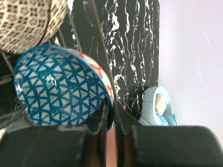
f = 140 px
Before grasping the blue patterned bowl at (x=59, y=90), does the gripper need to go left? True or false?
True.
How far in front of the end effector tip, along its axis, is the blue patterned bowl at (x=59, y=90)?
0.031 metres.
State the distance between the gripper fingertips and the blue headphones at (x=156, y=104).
0.331 metres.
